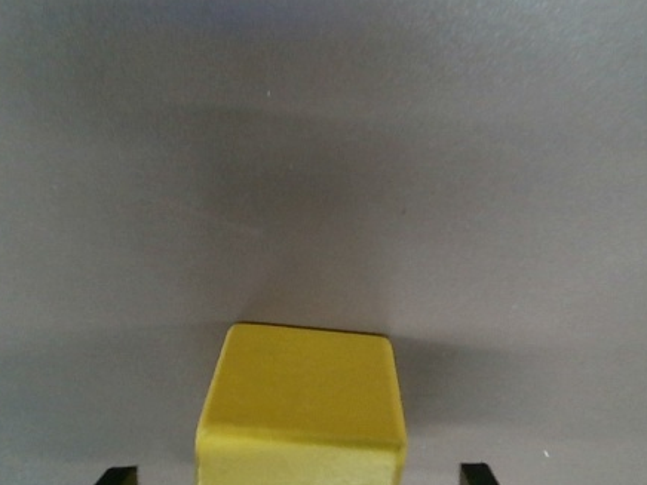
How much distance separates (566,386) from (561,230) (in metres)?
0.054

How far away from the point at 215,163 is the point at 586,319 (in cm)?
11.8

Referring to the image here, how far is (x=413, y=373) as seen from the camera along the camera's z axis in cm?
18.0

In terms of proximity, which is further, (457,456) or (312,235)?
(457,456)

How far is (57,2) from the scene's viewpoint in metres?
0.142

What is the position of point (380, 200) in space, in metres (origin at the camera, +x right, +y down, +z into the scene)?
(0.016, -0.011, 0.159)

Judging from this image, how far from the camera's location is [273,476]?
0.134 meters

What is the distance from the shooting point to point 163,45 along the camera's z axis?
145 mm

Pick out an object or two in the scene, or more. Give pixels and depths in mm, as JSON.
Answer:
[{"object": "brown table cover", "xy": [334, 134], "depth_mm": 152}, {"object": "yellow block", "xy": [300, 472], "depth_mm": 134}]

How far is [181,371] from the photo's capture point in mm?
182

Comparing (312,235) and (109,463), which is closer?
(312,235)

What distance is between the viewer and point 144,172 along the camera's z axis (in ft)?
0.516

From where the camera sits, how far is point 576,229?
160 millimetres

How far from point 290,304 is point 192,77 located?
69 mm

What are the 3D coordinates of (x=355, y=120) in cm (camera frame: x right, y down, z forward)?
(0.8, -3.1, 15.1)

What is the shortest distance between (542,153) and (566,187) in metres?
0.012

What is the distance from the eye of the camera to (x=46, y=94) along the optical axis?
0.150m

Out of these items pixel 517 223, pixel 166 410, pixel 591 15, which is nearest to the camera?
pixel 591 15
